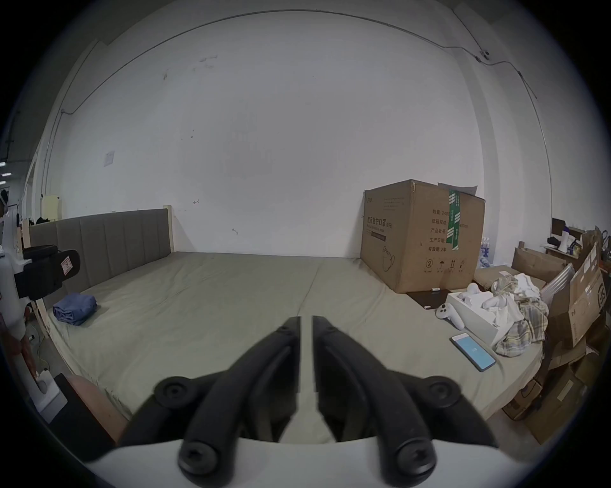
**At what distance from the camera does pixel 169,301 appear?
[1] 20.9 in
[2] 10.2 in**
1

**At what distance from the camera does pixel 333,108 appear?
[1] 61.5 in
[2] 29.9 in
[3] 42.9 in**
3

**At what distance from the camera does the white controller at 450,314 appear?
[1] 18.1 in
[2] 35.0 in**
1

